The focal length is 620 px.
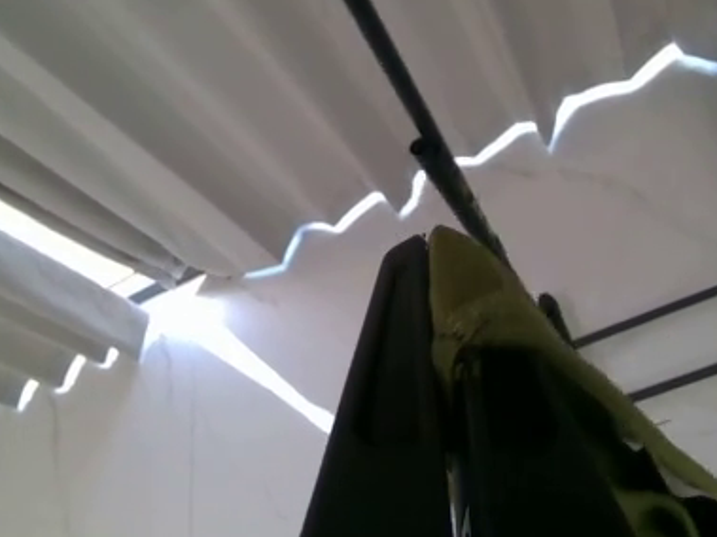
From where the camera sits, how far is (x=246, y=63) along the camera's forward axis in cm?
130.3

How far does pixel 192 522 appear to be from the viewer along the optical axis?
148.9 centimetres

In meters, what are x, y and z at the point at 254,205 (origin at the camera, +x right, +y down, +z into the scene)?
(-0.271, -0.166, 1.638)

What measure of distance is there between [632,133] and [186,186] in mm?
1073

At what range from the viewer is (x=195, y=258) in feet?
5.743

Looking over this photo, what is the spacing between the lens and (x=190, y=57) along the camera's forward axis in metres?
1.271

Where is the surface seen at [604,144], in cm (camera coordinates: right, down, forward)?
(58.4, -29.3, 144.1)

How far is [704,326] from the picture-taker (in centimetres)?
114.1

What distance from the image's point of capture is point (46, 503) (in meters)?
1.761

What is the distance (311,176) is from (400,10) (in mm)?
488

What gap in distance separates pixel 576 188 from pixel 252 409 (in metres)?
0.958

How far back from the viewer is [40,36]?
1180mm

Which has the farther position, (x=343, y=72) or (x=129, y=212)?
(x=129, y=212)

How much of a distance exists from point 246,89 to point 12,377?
4.171 ft

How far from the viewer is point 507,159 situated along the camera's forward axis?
5.106 ft

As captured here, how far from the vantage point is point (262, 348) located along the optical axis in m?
1.648

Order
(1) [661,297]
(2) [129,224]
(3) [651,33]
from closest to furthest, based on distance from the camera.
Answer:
(1) [661,297], (3) [651,33], (2) [129,224]

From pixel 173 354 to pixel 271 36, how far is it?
38.28 inches

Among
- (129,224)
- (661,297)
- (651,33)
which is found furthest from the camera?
(129,224)

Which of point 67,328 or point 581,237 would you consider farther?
point 67,328

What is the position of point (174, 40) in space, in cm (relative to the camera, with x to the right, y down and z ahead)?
(-36.4, -45.4, 123.6)

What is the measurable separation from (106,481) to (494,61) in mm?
1480

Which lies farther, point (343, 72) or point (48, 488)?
point (48, 488)
